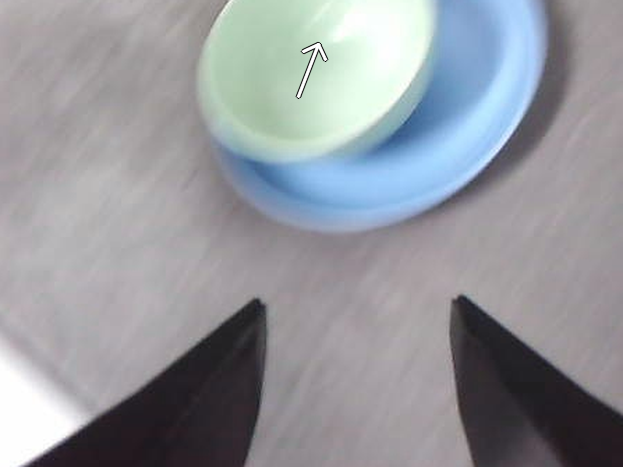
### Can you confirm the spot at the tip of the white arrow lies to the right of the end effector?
No

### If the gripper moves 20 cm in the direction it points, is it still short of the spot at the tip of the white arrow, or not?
Yes

